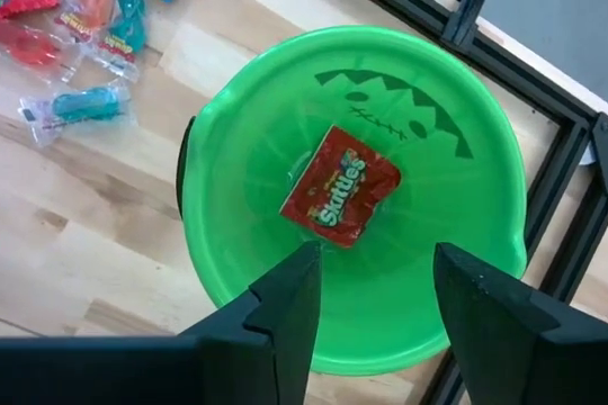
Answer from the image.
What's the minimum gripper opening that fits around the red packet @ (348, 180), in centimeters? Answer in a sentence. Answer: Measured across, the red packet @ (348, 180) comes to 6.3cm.
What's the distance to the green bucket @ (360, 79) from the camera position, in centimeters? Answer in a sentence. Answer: Measured from the camera, the green bucket @ (360, 79) is 21.0cm away.
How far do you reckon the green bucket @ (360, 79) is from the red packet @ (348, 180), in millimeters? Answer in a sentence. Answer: The distance from the green bucket @ (360, 79) to the red packet @ (348, 180) is 98mm.
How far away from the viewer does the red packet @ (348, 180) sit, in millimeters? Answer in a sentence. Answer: The range from the camera to the red packet @ (348, 180) is 291mm.
